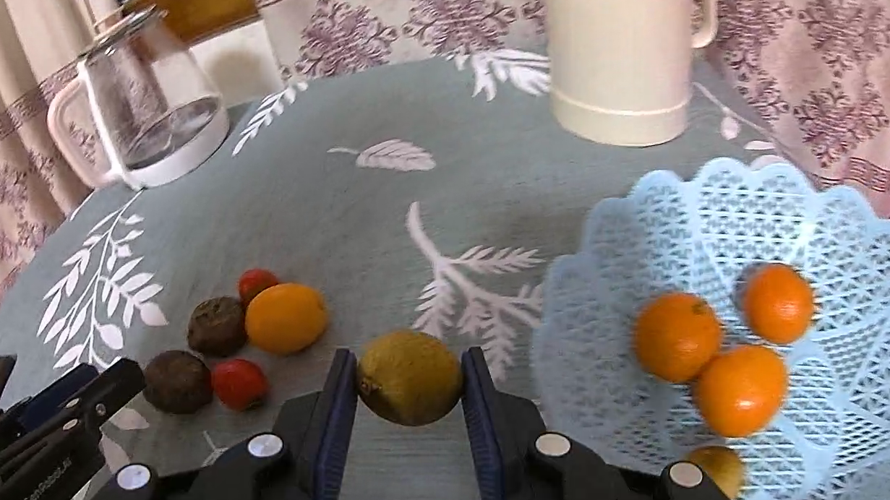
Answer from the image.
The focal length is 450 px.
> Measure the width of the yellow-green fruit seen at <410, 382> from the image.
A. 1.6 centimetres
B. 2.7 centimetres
B
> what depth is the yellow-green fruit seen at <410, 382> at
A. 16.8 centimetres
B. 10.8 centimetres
B
